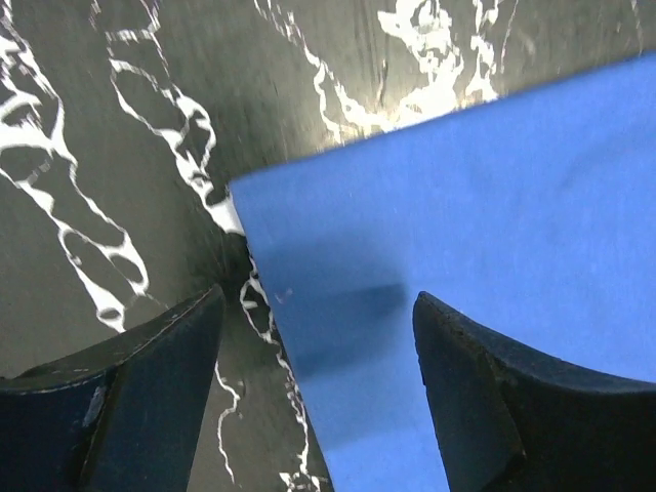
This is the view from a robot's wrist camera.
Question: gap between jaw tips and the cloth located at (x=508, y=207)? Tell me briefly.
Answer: Estimated at 0.083 metres.

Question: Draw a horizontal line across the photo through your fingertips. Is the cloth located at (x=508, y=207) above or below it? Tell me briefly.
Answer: The cloth located at (x=508, y=207) appears above the fingertips in the photo.

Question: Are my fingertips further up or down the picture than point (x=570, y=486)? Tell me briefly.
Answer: In the picture, the fingertips appear further up.

